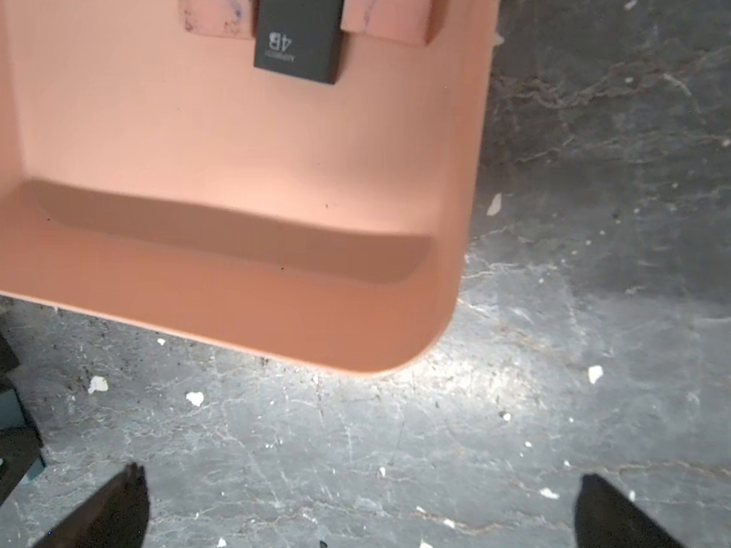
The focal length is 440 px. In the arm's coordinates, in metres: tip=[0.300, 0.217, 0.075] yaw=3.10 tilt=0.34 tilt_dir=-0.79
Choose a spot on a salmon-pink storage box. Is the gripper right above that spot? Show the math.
Salmon-pink storage box: pixel (119, 176)
Where the gripper would land: (416, 350)
Error right in the picture ≈ -0.116 m
Error up in the picture ≈ 0.056 m
Picture right, in the arm's axes = (cos(yaw), sin(yaw)) = (cos(3.10), sin(3.10)) = (-0.999, 0.042)
Picture up, in the arm's axes = (-sin(yaw), cos(yaw)) = (-0.042, -0.999)
Move = error right × picture right + error up × picture up = -0.116 × (-0.999, 0.042) + 0.056 × (-0.042, -0.999) = (0.114, -0.061) m
New position = tip + move = (0.300, 0.217) + (0.114, -0.061) = (0.414, 0.156) m
Length of the move = √(0.114² + (-0.061)²) = 0.129 m
Lined up (within 0.02 m)? 0.129 ≥ 0.02, so no
